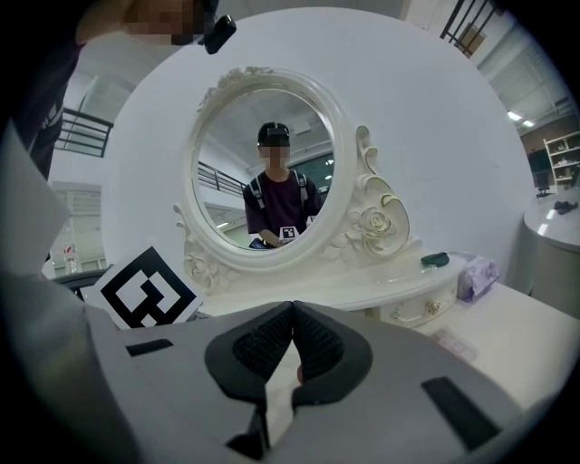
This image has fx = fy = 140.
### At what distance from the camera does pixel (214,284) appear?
about 14.9 inches

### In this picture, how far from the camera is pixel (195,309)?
about 3.2 inches

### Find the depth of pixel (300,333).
about 3.6 inches

